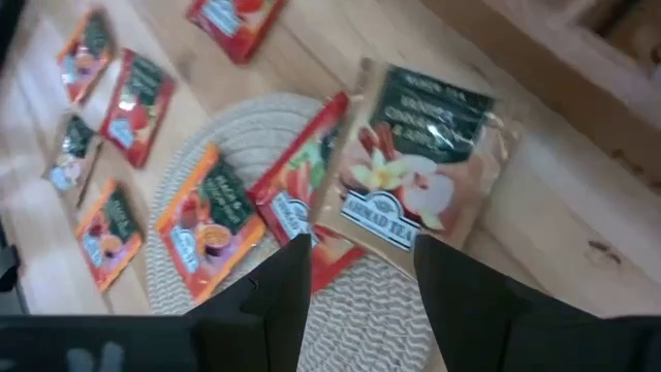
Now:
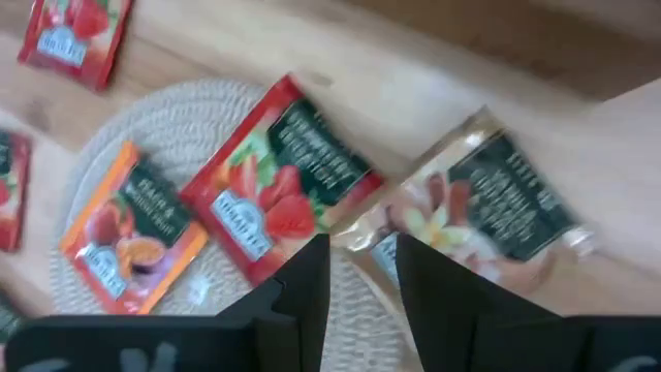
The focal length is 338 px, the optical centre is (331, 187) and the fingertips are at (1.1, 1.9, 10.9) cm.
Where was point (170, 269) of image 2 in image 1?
[234, 253]
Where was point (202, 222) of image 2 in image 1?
[262, 216]
